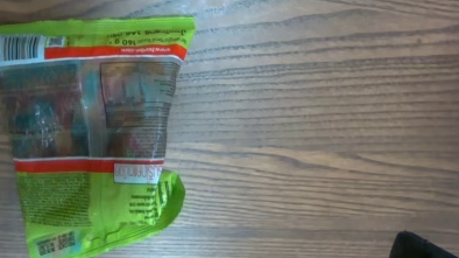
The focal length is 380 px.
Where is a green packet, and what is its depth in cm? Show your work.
Location: (85, 71)
Edge pixels: (85, 21), (134, 242)
Span in the image = sqrt((134 - 85)^2 + (242 - 21)^2) = 226 px
True span: about 15.4 cm
Depth = focal length * true span / span in the image = 380 * 15.4 / 226 = 25.9 cm
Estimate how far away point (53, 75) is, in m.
0.246
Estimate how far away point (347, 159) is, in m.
0.330
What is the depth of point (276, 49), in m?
0.297
